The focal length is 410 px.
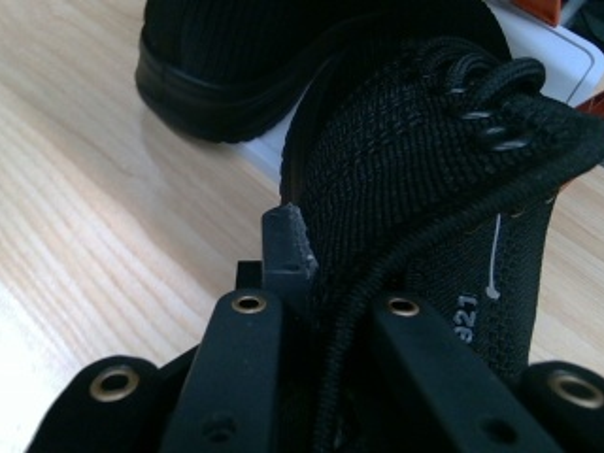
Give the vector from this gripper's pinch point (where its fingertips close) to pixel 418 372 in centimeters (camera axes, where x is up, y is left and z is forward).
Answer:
(-1.4, -1.7, -5.4)

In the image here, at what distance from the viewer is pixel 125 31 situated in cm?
27.1

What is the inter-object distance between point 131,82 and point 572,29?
66.49 inches

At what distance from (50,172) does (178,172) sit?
7.0cm

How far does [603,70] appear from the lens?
1.041 ft

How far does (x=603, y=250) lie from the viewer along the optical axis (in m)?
0.26

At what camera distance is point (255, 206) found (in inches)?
9.04

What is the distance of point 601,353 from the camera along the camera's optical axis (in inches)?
9.03

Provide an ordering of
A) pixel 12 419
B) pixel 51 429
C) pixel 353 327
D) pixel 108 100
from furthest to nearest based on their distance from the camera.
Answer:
pixel 108 100
pixel 12 419
pixel 353 327
pixel 51 429

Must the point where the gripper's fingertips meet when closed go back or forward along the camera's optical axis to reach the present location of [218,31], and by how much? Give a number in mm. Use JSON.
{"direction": "forward", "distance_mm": 68}

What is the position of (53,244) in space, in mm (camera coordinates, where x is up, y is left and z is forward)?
(-9, 127, 199)

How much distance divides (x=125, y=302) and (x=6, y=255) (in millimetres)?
65

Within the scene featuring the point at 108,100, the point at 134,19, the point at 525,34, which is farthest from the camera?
the point at 525,34

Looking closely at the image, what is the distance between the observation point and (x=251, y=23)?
0.18 metres

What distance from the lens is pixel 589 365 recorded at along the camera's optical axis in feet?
0.74

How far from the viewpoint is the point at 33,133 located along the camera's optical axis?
22.5 cm

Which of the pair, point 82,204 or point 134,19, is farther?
point 134,19

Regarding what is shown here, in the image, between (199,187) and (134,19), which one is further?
(134,19)

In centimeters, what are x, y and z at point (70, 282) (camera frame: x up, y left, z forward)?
(-2.7, 11.4, 19.3)

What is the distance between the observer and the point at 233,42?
0.610ft

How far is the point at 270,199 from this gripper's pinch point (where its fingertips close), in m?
0.12

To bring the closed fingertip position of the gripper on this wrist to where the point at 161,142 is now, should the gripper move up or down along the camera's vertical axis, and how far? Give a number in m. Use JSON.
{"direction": "up", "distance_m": 0.056}

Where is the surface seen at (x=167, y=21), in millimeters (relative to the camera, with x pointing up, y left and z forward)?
(92, 61, 179)

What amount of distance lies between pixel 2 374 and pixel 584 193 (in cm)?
34.1

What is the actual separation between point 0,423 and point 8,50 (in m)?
0.22

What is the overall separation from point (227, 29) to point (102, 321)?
5.81 inches

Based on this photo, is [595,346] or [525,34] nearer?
[595,346]
